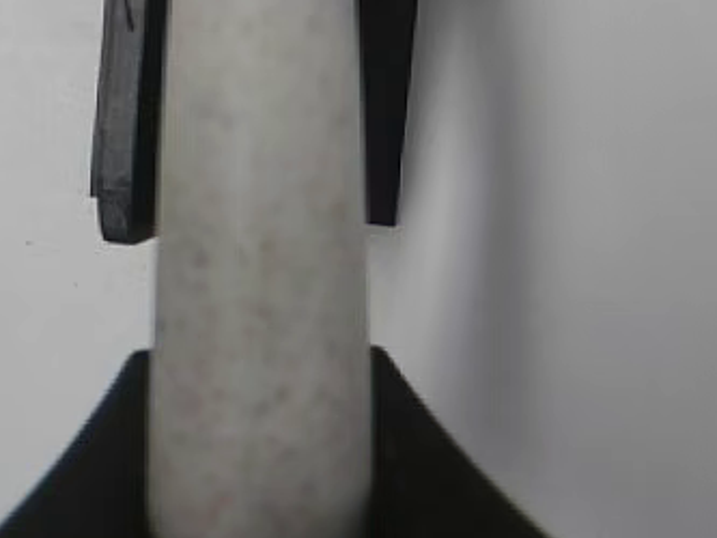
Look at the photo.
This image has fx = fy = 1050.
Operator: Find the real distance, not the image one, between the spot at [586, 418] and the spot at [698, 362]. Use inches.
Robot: About 1.2in
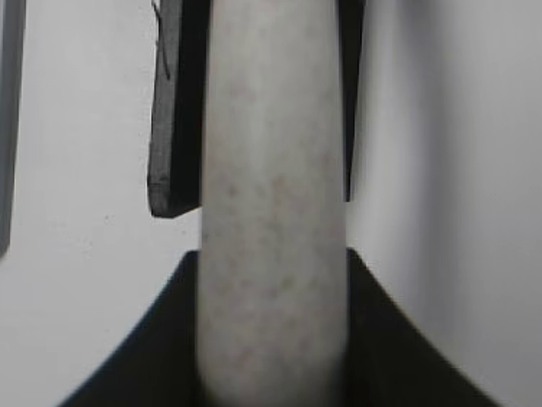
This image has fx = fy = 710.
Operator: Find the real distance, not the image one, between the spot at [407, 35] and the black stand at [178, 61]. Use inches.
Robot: About 5.5in
